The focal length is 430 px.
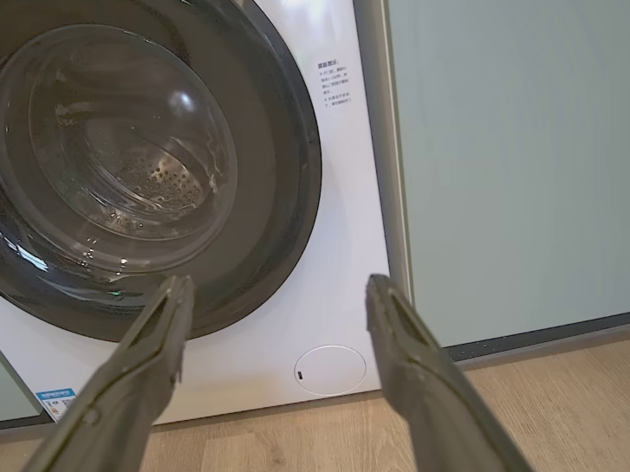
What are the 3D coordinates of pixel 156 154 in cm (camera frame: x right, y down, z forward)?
(-19.5, -10.0, 50.5)

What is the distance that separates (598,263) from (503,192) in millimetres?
206

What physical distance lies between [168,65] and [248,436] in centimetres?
58.2

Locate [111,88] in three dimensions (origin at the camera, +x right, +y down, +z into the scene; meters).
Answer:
(-0.232, -0.168, 0.460)

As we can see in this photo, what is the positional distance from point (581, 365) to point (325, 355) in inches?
16.60

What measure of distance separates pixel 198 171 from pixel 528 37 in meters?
0.411

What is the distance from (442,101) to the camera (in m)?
0.512

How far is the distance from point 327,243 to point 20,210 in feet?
1.305

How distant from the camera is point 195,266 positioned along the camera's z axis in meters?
0.550

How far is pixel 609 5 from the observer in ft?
1.597

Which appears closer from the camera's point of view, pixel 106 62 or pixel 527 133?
pixel 106 62

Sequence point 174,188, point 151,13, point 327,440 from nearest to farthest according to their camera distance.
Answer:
point 151,13
point 174,188
point 327,440

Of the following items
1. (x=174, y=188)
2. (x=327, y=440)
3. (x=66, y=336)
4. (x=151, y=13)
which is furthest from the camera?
(x=327, y=440)

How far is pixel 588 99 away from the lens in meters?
0.536

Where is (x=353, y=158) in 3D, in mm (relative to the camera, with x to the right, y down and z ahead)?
(44, -92, 514)

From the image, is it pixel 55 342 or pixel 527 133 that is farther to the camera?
pixel 55 342

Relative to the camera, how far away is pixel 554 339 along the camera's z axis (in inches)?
29.21

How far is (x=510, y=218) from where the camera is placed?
60.0 centimetres

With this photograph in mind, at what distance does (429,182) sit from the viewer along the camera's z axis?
0.558 meters

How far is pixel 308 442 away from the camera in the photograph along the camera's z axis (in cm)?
68.4

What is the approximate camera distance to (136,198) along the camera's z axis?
0.532 metres

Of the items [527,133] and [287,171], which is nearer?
[287,171]

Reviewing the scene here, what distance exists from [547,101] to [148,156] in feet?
1.596
